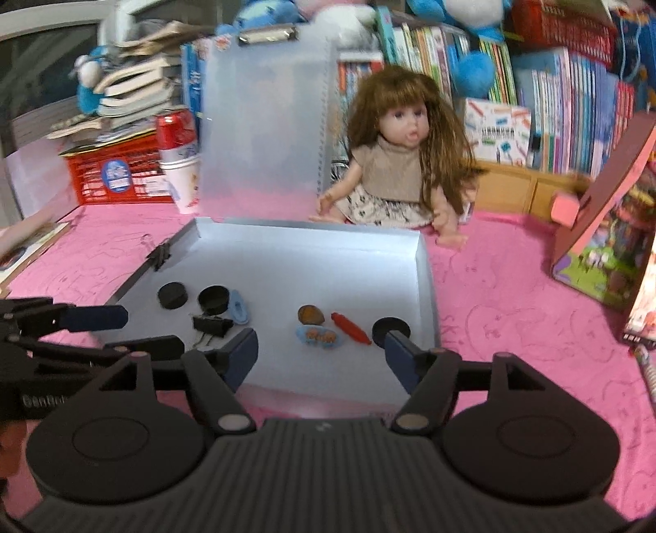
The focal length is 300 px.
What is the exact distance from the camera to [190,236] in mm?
383

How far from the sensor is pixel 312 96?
0.401 metres

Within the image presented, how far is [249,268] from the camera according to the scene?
343mm

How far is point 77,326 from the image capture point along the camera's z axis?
0.162 metres

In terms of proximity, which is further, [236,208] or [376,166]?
[236,208]

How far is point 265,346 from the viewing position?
0.251 meters

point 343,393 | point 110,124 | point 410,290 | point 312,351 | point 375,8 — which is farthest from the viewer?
point 110,124

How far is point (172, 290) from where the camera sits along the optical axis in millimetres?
295

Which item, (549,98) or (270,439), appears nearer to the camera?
(270,439)

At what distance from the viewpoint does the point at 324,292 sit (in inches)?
12.06

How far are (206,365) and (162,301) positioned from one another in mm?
244

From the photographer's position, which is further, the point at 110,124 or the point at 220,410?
the point at 110,124

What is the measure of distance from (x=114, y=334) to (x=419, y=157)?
0.418 m

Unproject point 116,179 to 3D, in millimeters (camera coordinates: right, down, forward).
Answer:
(-461, -181, 546)

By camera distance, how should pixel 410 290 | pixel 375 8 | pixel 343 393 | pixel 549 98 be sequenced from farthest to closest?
pixel 375 8, pixel 549 98, pixel 410 290, pixel 343 393

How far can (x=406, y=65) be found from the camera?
1.359 ft

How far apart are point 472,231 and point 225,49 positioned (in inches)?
19.20

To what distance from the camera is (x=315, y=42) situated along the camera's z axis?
37.2cm

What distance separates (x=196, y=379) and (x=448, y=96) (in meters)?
0.523

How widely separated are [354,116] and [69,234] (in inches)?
22.68

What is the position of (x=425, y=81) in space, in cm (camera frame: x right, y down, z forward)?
(12.7, -22.5, 32.1)

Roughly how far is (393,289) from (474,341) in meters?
0.099

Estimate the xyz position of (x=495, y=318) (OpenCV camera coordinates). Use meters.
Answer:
(0.173, 0.058, 0.271)
